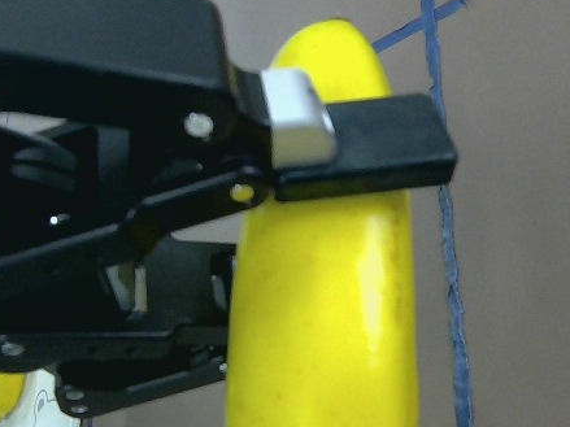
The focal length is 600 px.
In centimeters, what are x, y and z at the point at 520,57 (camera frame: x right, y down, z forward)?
(12.6, -8.4, 33.1)

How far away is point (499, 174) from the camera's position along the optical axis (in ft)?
1.058

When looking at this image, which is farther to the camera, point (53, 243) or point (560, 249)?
point (560, 249)

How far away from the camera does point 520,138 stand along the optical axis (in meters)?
0.319

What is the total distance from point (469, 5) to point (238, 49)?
0.228m

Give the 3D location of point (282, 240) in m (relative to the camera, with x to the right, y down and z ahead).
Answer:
(-0.001, 0.006, 0.123)

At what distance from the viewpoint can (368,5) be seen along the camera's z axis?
16.77 inches

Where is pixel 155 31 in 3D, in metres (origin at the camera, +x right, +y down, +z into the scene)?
(-0.021, -0.030, 0.097)

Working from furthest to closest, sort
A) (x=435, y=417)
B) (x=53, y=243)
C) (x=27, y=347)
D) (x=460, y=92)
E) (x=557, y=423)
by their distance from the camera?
(x=460, y=92) → (x=435, y=417) → (x=557, y=423) → (x=27, y=347) → (x=53, y=243)

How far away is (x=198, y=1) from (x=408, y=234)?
6.1 cm

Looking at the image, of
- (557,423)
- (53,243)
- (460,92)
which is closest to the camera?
(53,243)

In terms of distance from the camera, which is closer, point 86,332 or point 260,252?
point 260,252

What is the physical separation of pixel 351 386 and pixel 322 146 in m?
0.045

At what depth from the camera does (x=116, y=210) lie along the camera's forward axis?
4.54 inches

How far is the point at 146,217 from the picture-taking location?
11.6 cm

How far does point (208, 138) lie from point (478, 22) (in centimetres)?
29.8

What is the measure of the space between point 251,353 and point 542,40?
27.7 centimetres

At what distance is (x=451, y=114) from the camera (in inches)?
13.92

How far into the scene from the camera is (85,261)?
119 millimetres

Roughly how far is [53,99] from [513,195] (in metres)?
0.269

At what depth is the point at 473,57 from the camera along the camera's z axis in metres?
0.353

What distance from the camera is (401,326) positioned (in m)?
0.114
